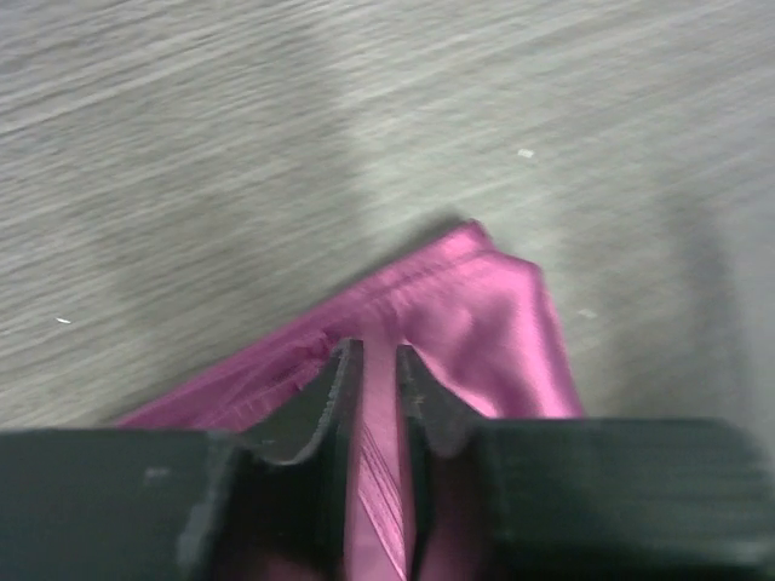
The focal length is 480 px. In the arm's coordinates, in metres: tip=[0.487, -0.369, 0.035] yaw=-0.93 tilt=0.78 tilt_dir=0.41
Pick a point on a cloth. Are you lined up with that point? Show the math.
Cloth: at (491, 320)
Spot straight below the gripper: (370, 343)
Offset right in the picture ≈ 0.040 m
Offset up in the picture ≈ 0.008 m
Picture right, in the arm's axes = (cos(yaw), sin(yaw)) = (cos(-0.93), sin(-0.93)) = (0.598, -0.802)
Picture up, in the arm's axes = (-sin(yaw), cos(yaw)) = (0.802, 0.598)
Move = offset right × picture right + offset up × picture up = 0.040 × (0.598, -0.802) + 0.008 × (0.802, 0.598) = (0.030, -0.027) m
Target = tip + move = (0.487, -0.369) + (0.030, -0.027) = (0.517, -0.396) m
Distance to move = √(0.030² + (-0.027)²) = 0.040 m
Lined up (within 0.02 m)? 0.040 ≥ 0.02, so no
